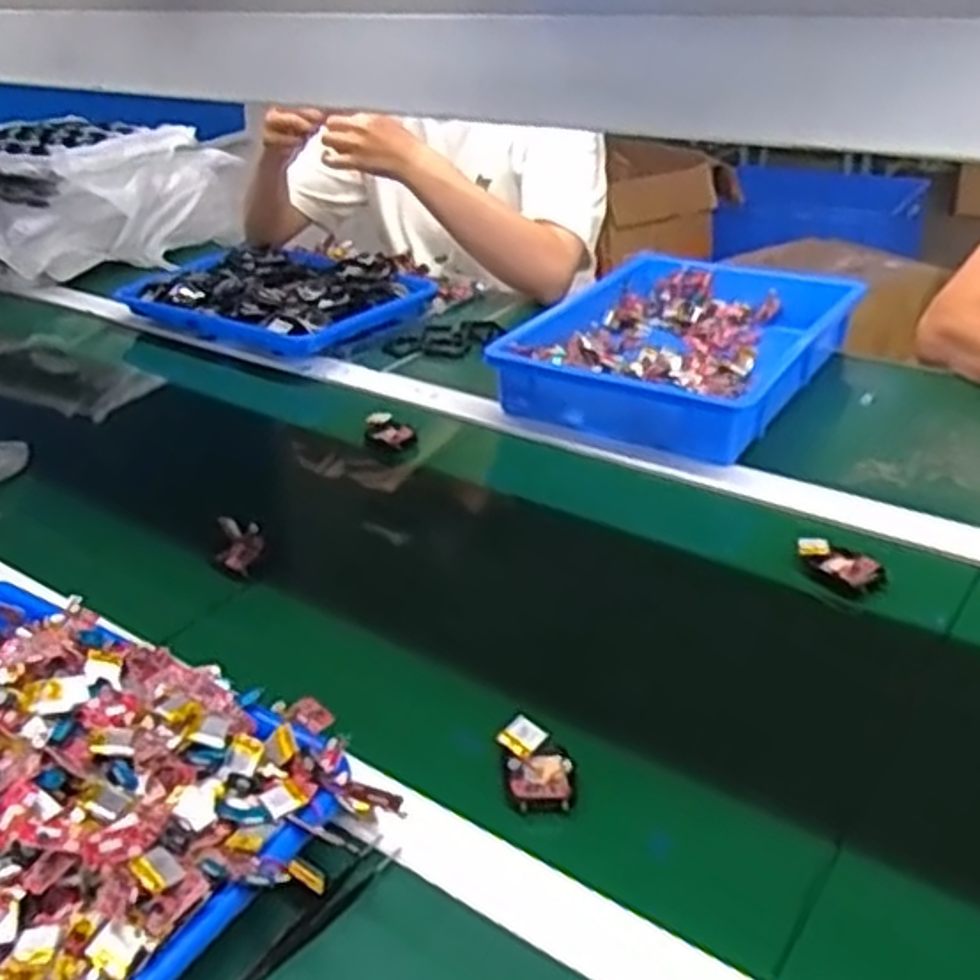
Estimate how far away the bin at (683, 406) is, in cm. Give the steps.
Edges: (489, 344), (806, 385)
Physical size ≈ 31.6 cm
Size in pixels = √((806 − 489)² + (385 − 344)²) = 320 px
Focal length ≈ 1070 px
Distance from the camera = focal length × physical size / size in pixels = 1070 × 31.6 / 320 = 105.7 cm
